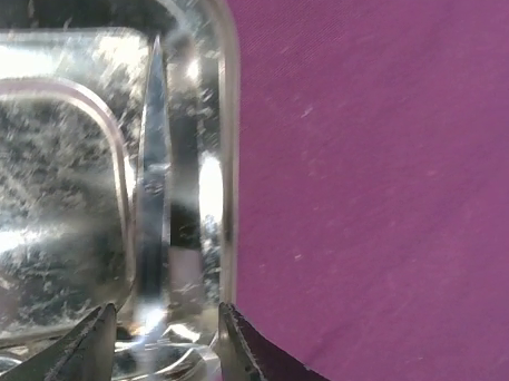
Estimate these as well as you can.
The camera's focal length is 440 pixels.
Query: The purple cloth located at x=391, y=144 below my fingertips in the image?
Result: No.
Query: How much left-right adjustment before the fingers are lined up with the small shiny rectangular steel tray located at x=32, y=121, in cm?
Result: That's 4.2 cm to the left.
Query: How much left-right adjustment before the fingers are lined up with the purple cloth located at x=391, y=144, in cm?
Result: That's 9.0 cm to the right.
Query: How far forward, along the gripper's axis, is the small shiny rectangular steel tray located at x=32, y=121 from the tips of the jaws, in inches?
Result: 1.5 in in the pointing direction.
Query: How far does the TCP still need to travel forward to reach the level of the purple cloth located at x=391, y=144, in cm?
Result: That'd be 6.5 cm.
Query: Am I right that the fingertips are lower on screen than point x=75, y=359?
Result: No.
